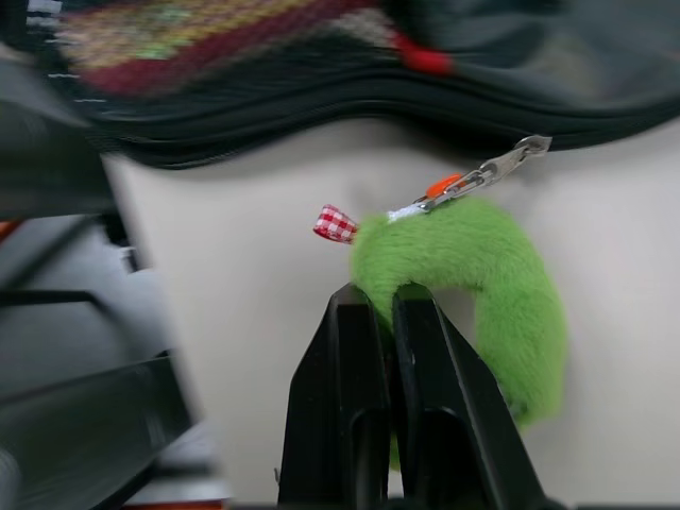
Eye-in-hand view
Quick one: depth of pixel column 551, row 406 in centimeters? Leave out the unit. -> 9.2
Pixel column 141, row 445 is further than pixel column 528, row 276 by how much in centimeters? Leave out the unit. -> 20.4
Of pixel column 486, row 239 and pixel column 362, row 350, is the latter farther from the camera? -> No
